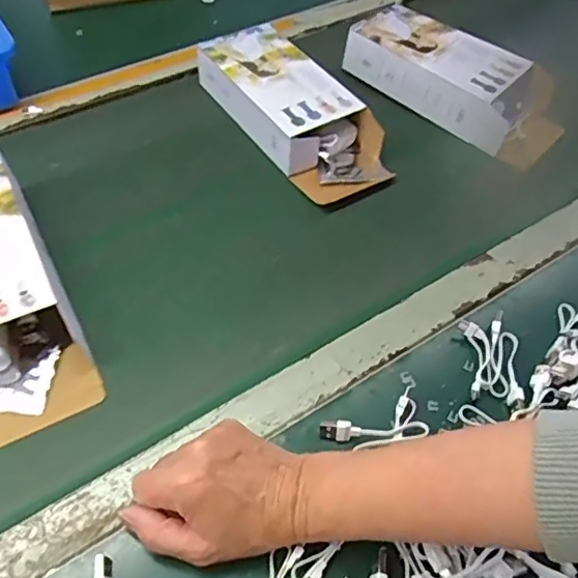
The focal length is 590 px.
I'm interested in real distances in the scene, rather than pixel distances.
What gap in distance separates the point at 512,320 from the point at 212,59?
0.417 m

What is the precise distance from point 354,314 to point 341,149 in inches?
8.07

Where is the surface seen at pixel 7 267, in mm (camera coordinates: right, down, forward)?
(-215, -16, 449)

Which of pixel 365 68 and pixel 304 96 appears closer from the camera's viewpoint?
pixel 304 96

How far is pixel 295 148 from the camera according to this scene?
1.897 ft

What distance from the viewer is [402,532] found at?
1.078 feet

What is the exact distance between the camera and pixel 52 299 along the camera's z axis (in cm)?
43.6

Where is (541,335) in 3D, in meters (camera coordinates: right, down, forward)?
(0.208, 0.038, 0.485)

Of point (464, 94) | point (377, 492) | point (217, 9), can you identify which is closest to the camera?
point (377, 492)

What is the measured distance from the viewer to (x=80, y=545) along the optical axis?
0.379 meters

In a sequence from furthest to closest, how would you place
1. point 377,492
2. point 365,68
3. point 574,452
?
point 365,68
point 377,492
point 574,452

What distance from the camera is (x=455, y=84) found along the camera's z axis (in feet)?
2.064

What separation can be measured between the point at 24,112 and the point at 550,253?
55.9 cm

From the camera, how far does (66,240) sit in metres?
0.566

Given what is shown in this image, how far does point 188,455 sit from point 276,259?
246mm

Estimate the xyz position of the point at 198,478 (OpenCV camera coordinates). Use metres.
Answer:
(-0.053, 0.111, 0.343)

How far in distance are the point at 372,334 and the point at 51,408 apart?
25.5 cm

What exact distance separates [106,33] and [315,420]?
1.920 ft

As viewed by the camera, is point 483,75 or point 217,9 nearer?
point 483,75

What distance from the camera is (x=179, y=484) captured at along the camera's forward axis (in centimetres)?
34.5

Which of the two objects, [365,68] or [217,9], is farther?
[217,9]

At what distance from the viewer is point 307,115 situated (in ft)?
1.909

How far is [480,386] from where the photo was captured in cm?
44.1
